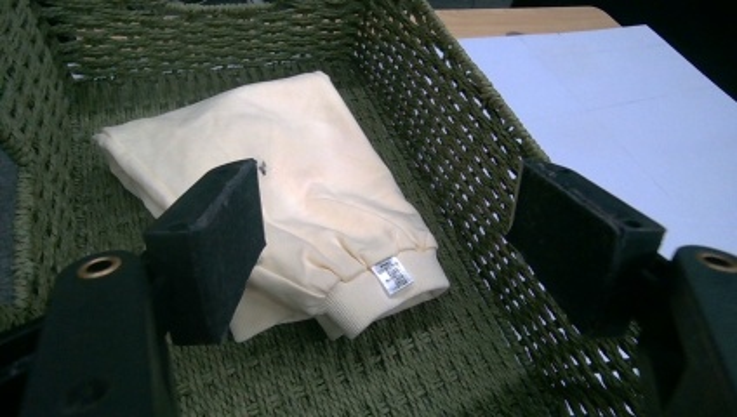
camera to the basket wall at [452, 157] longer than camera to point [602, 37]?
[a] No
[b] Yes
Answer: [a]
Determine whether point [313, 39] or the garment at [320, 193] is closer to the camera.
[a] the garment at [320, 193]
[b] point [313, 39]
Answer: [a]
What's the range from the camera to point [277, 120]?
[a] 55 millimeters
[b] 121 millimeters
[c] 265 millimeters
Answer: [c]
Along the camera's optical axis, how much farther is point [338, 152] than point [360, 228]?
[a] 74 millimeters
[b] 40 millimeters
Answer: [b]
